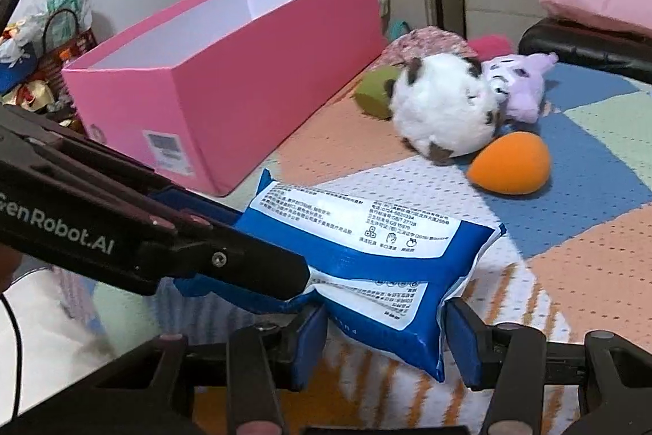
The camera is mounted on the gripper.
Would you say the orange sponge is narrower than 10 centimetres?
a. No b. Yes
b
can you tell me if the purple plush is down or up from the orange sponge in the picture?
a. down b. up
b
